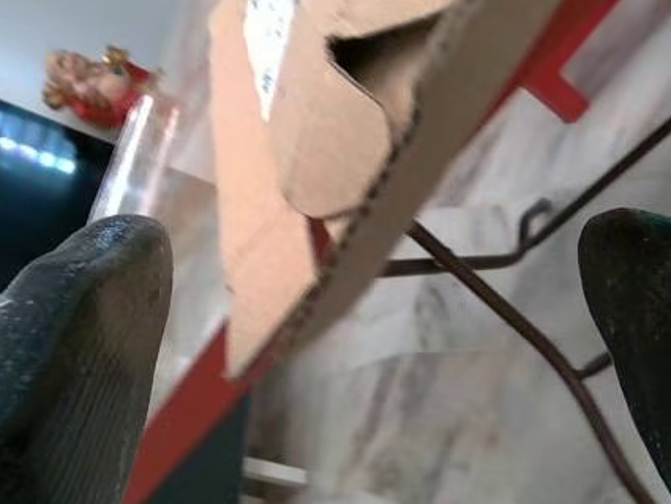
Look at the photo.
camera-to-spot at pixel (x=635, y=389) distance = 8.5cm.
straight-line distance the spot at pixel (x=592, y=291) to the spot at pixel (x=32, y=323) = 7.7cm.
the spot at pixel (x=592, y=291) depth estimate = 9.7cm.
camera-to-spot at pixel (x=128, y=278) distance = 7.8cm.
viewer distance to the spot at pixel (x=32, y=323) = 6.3cm.
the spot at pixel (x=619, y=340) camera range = 8.8cm.
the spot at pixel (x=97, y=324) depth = 6.7cm.
